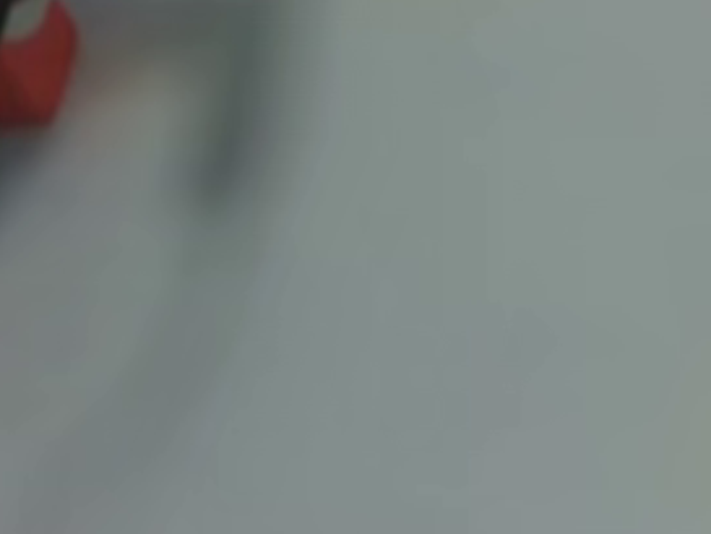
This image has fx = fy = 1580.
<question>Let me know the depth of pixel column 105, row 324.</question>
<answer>43.2 cm.</answer>
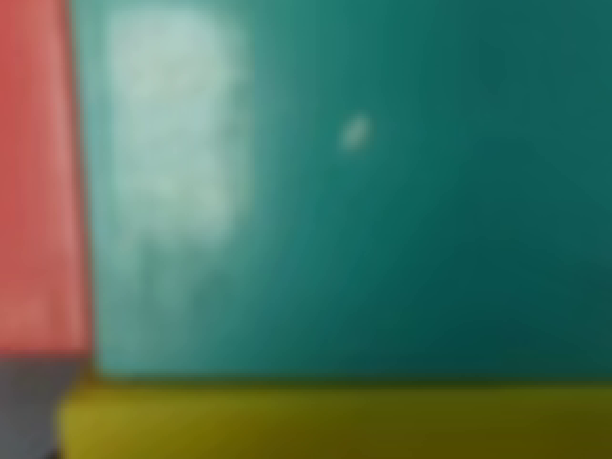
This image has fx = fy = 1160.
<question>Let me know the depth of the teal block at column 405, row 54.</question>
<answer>8.2 cm.</answer>
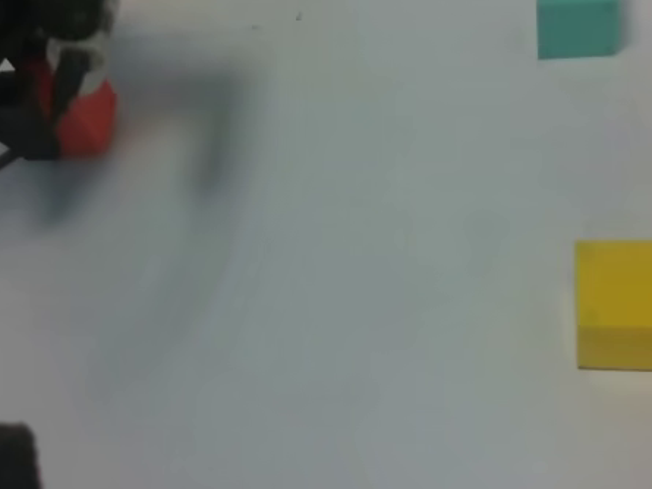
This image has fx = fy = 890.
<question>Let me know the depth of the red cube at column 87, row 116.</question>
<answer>45.7 cm.</answer>
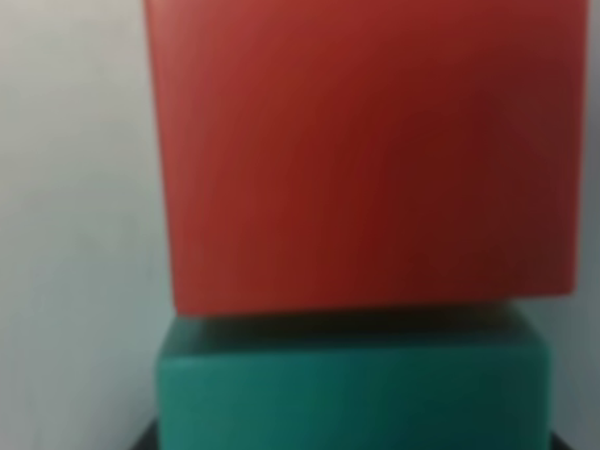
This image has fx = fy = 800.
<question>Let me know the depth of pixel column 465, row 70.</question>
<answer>8.6 cm.</answer>
